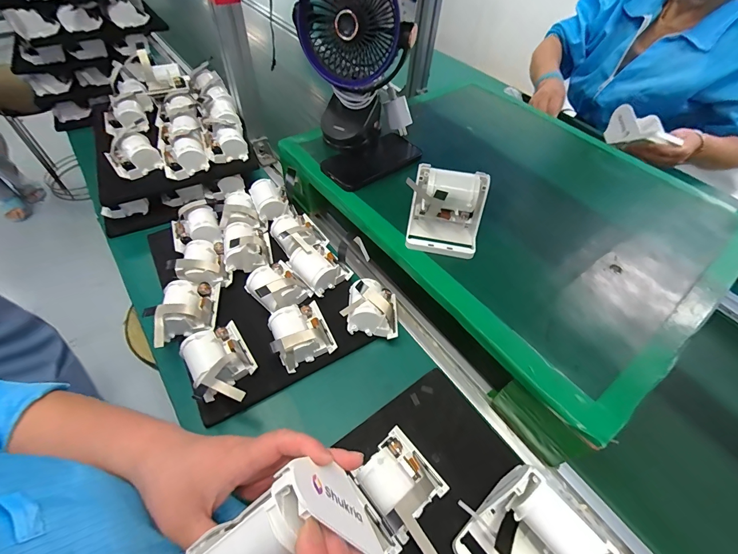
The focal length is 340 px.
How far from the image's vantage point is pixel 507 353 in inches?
14.77

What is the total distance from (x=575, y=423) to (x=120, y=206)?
70.6 cm

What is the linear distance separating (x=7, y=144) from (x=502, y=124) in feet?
7.385

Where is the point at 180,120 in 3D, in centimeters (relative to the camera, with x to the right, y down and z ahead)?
(-34.1, -28.3, 62.3)

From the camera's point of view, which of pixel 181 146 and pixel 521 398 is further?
pixel 181 146

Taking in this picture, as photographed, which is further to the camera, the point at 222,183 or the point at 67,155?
the point at 67,155

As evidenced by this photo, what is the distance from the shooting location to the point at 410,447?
379 mm

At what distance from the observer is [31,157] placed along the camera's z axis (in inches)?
69.33

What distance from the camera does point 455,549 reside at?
1.078 ft

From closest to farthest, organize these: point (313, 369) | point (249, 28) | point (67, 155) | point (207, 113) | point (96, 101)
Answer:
point (313, 369) → point (207, 113) → point (96, 101) → point (249, 28) → point (67, 155)

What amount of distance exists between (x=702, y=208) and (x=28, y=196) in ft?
9.046

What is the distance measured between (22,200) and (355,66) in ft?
7.460

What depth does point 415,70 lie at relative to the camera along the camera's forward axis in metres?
0.872

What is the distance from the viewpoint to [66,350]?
2.595ft

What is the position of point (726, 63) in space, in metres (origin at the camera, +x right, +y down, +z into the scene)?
(0.741, -0.442, 0.714)

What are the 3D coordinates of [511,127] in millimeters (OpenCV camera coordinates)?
(307, -321, 740)

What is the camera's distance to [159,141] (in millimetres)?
622

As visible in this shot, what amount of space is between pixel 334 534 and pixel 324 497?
21 millimetres

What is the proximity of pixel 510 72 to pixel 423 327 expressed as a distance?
2.009 m

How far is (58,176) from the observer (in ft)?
6.515

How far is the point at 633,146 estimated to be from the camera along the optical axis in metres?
0.694

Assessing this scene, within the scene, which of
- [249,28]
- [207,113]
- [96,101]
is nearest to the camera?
[207,113]
